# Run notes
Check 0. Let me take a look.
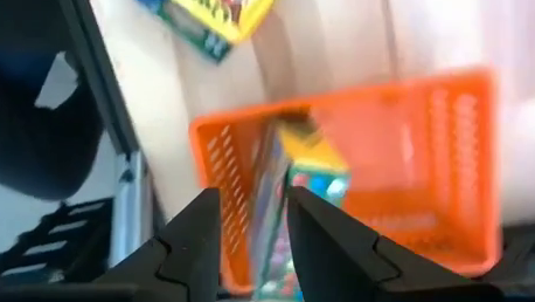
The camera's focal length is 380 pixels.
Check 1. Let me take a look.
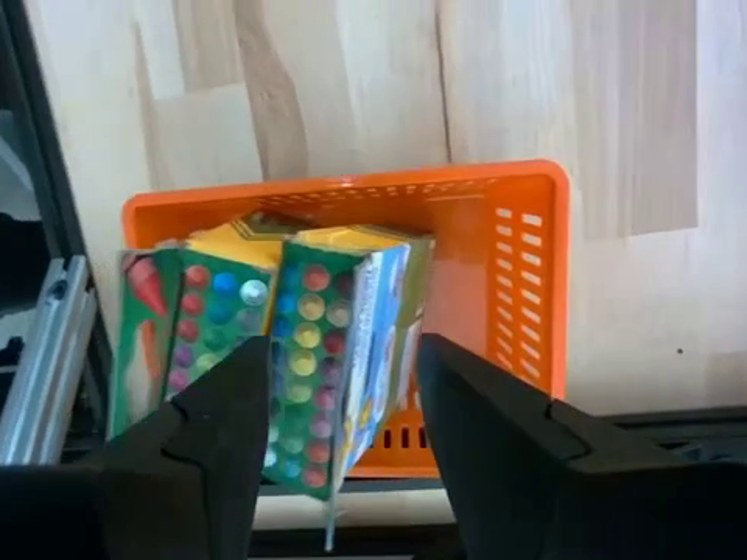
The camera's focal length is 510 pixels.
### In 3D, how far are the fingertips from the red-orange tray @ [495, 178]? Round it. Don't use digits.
four inches

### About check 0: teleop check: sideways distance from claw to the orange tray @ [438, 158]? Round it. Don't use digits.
right: five inches

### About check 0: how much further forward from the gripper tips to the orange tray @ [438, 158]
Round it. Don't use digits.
five inches

